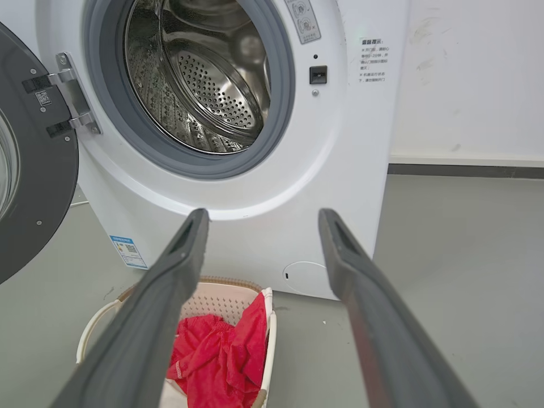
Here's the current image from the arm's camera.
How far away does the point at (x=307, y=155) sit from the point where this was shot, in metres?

Roughly 0.436 metres.

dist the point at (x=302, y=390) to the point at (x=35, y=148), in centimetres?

About 61.4 centimetres.

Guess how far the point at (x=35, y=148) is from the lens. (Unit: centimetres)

Roughly 41.5 centimetres.

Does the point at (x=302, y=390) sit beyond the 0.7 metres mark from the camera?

No.

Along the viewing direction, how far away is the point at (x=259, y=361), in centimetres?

The camera is 44.9 centimetres from the point at (x=259, y=361).

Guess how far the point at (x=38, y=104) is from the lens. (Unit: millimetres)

The camera is 409 millimetres from the point at (x=38, y=104).

